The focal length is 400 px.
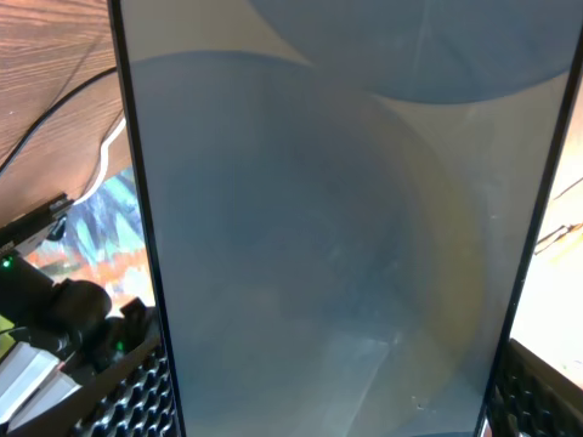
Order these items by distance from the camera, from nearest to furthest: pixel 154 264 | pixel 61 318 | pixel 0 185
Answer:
pixel 154 264, pixel 0 185, pixel 61 318

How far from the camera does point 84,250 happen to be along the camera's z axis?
1190 millimetres

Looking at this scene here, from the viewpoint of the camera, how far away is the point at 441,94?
2.64 inches

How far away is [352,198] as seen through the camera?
76 mm

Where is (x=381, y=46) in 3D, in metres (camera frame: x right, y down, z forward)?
(0.015, -0.029, 0.065)

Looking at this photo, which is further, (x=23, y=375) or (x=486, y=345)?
(x=23, y=375)

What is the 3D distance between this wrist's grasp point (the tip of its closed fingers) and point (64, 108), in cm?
39.9

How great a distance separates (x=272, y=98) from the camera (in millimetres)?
70

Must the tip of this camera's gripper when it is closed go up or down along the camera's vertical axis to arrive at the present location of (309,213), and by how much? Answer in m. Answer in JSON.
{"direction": "up", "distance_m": 0.035}

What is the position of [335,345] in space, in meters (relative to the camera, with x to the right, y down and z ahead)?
(0.010, 0.029, 0.088)

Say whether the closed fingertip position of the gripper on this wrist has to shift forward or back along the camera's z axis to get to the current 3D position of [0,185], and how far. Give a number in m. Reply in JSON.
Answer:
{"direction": "forward", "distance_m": 0.316}

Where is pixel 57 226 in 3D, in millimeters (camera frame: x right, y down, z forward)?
(-346, 12, 609)

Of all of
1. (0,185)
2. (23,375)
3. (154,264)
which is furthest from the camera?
(23,375)

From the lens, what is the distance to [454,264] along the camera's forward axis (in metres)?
0.08

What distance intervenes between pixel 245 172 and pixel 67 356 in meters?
0.52

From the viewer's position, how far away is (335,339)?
0.09m

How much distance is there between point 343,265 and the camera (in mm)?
81

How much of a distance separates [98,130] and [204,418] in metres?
0.51

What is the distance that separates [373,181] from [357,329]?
0.03 m

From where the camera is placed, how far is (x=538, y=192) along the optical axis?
0.07m

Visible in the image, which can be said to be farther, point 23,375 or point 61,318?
point 23,375

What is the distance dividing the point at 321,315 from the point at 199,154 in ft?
0.14

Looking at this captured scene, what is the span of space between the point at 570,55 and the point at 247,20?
5.4 cm

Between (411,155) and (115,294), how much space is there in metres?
1.32

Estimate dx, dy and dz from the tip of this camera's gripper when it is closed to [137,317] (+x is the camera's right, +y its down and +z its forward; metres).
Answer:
(-0.188, 0.084, 0.387)

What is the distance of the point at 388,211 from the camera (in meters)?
0.08

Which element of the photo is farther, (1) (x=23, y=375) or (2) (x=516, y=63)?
(1) (x=23, y=375)
